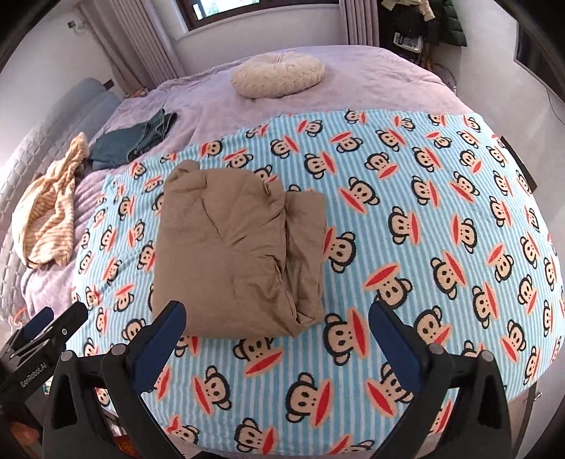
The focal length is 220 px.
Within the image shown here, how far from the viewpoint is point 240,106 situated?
2.234ft

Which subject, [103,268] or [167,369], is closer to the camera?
[167,369]

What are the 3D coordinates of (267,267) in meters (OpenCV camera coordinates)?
(-0.011, 0.034, 0.272)

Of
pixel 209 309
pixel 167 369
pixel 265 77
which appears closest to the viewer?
pixel 209 309

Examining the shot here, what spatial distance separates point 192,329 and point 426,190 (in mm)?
510

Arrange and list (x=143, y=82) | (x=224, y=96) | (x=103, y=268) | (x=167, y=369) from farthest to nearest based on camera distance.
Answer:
(x=143, y=82) > (x=224, y=96) > (x=103, y=268) > (x=167, y=369)

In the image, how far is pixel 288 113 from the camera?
22.93 inches

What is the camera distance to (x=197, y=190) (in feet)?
1.215

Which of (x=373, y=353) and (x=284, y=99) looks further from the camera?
(x=284, y=99)

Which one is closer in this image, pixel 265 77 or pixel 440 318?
pixel 440 318

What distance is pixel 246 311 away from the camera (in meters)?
0.253

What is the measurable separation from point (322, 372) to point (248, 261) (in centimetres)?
19.9

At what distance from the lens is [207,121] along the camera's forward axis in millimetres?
681

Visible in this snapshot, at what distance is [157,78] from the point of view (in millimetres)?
1283

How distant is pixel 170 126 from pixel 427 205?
0.957m

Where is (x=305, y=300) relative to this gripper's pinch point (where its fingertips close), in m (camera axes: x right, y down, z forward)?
(0.035, 0.040, 0.137)

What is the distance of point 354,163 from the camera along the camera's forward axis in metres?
0.447

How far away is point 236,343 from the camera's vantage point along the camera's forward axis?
327mm

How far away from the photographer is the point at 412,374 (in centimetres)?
6.0

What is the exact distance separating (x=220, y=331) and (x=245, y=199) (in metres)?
0.197

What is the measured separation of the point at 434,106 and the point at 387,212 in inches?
21.48

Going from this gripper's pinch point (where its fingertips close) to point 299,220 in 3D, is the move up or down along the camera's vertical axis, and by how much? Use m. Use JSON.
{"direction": "up", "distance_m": 0.067}

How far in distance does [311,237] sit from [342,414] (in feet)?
0.897

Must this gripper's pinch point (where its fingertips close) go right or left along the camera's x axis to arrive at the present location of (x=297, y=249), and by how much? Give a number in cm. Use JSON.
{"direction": "right", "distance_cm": 2.8}

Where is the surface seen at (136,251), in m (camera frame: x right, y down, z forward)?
(-0.360, 0.027, 0.474)

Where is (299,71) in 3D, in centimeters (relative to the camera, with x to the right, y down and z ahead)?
(8.0, -58.8, 58.5)

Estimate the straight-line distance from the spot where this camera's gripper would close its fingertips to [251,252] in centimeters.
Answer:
16.2
